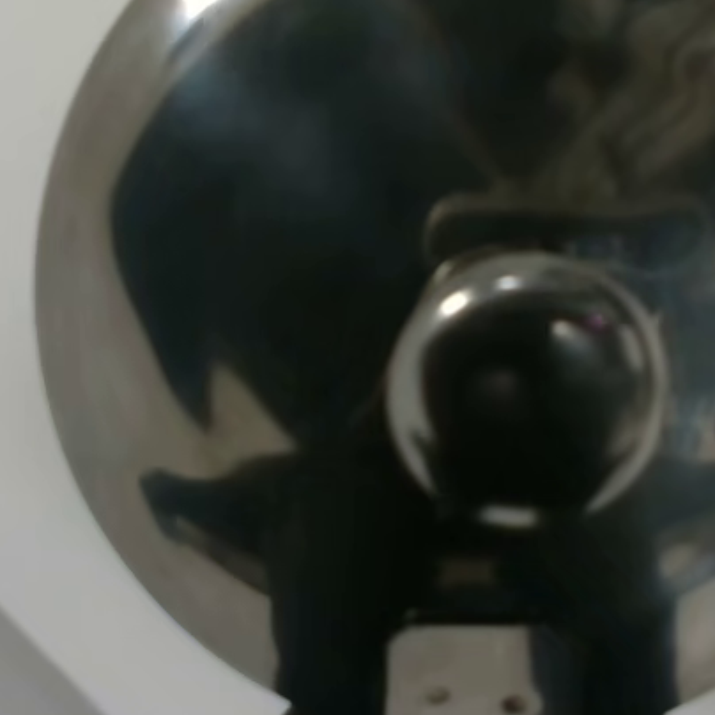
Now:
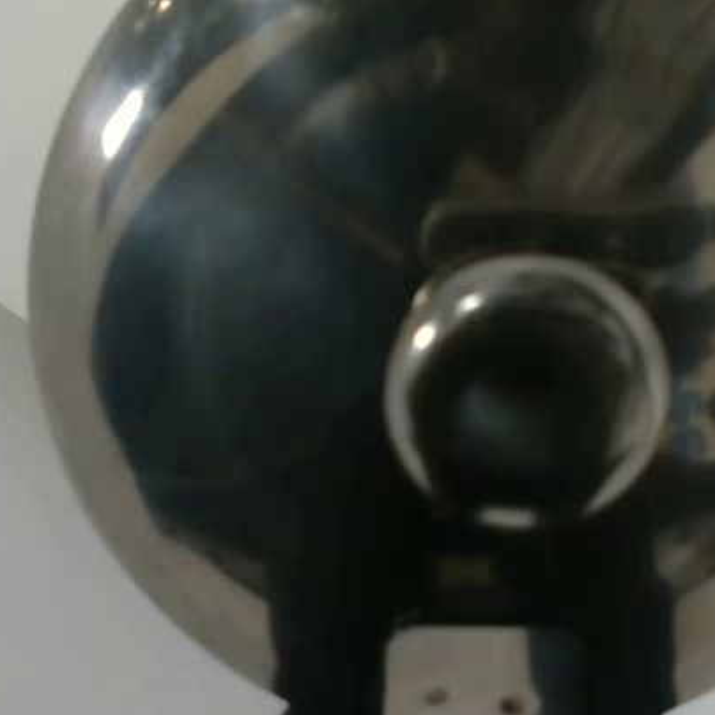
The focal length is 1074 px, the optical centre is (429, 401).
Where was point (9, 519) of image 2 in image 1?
out of view
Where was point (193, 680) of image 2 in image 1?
out of view
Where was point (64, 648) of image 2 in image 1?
out of view
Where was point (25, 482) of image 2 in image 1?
out of view
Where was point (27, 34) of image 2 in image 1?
out of view
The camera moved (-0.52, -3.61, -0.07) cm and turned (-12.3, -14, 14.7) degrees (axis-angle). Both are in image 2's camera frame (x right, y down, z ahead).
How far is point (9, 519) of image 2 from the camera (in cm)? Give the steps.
Same point in image 1: out of view, so can't triangulate
Depth ≈ 44.6 cm
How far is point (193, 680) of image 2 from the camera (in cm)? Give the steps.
Same point in image 1: out of view, so can't triangulate
Depth ≈ 43.8 cm
